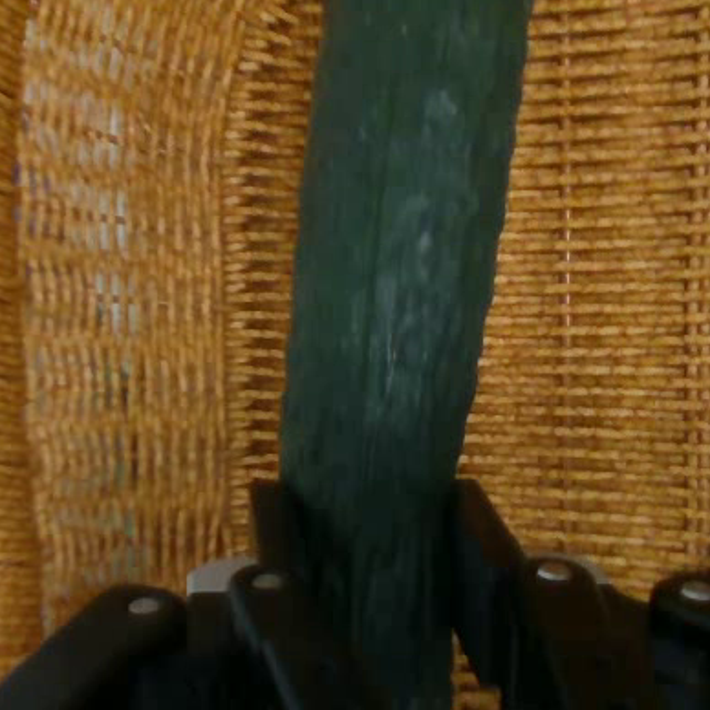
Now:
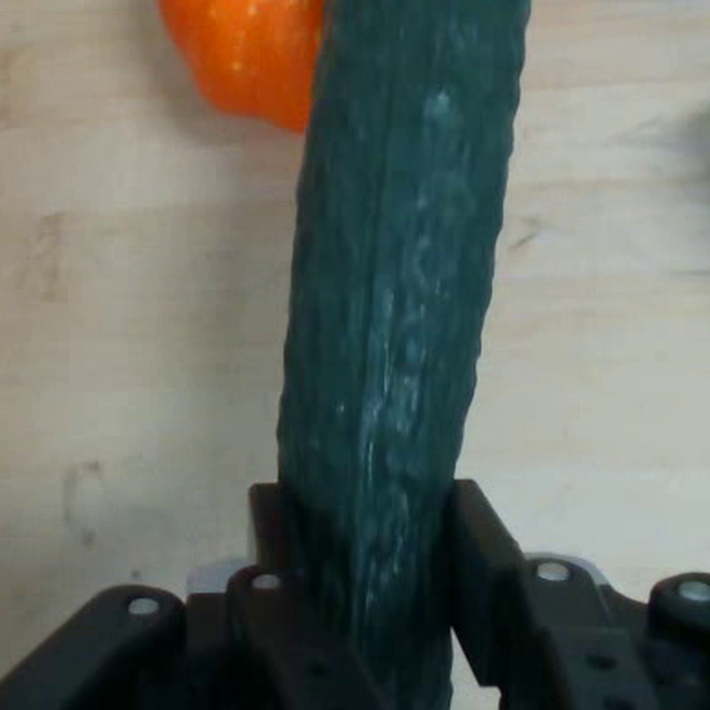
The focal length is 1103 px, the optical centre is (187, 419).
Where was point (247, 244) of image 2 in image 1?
out of view
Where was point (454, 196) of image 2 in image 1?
moved
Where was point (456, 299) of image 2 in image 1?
moved
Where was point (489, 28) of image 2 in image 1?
moved
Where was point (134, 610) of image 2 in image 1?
on the gripper
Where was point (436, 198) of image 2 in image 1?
moved
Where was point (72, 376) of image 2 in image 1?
out of view
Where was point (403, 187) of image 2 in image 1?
moved
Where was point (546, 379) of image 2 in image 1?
out of view
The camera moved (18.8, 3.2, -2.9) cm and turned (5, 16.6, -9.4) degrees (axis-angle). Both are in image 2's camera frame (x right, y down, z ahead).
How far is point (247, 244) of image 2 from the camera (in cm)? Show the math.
Match in image 1: out of view, so can't triangulate
Depth ≈ 29.4 cm
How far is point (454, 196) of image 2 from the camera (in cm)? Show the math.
Match in image 1: it moved, so can't triangulate
Depth ≈ 17.4 cm
